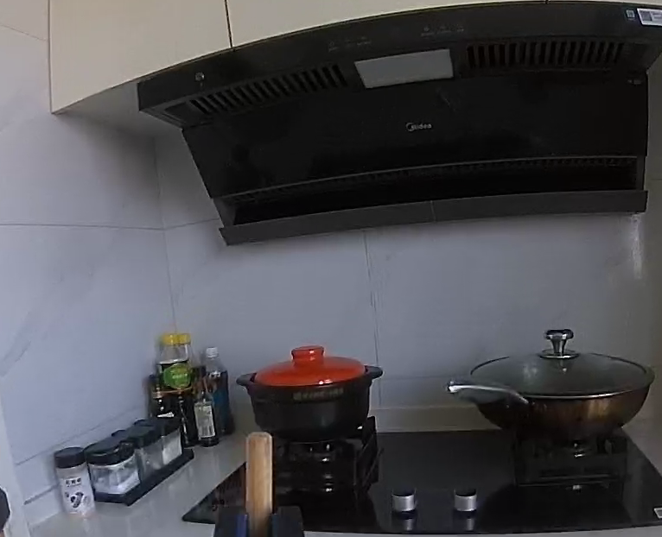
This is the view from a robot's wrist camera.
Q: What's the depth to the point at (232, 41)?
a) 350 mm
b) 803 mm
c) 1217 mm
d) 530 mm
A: b
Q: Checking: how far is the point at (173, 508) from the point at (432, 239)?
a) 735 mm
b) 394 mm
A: a
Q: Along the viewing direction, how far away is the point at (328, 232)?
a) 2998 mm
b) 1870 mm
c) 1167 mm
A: c
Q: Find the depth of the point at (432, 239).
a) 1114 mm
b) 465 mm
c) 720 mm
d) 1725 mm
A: a
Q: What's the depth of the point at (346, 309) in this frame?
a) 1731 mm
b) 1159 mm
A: b
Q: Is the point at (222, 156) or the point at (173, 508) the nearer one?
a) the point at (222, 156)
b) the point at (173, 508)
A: b
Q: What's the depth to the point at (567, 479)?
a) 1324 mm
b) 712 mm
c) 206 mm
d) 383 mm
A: b
